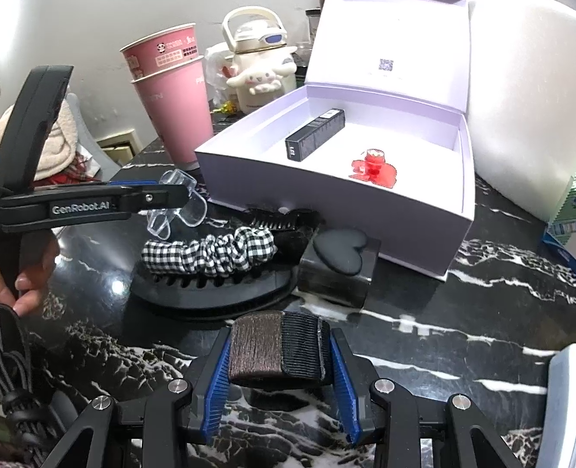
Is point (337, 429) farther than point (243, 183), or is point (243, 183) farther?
point (243, 183)

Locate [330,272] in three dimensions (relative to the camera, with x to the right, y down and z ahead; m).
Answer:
(0.024, 0.022, 0.149)

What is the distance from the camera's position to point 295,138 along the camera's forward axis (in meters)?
0.27

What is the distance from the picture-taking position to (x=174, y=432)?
48 millimetres

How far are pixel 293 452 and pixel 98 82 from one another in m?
1.16

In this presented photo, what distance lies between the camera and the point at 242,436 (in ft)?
0.36

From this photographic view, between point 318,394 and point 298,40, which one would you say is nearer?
point 318,394

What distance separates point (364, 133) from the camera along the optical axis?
0.33 meters

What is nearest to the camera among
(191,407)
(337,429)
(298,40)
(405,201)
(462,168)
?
(191,407)

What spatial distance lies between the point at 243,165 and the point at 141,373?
6.66 inches

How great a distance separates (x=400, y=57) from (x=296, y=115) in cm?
17.1

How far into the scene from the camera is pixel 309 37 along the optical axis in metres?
0.47

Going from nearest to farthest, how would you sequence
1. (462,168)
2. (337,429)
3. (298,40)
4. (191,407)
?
(191,407) < (337,429) < (462,168) < (298,40)

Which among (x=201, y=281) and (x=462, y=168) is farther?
(x=462, y=168)

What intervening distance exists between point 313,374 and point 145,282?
143 millimetres

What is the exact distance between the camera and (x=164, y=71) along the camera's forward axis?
0.692 ft

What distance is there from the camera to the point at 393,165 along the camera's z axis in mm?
269

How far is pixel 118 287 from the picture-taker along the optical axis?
0.634ft

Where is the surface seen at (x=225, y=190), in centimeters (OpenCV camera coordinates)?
(-5.6, -4.0, 23.3)

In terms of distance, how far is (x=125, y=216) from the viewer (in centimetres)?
13.1

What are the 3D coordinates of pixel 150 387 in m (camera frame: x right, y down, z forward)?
(-0.089, 0.096, 0.132)

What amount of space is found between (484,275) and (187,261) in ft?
0.72

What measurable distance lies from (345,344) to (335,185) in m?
0.10
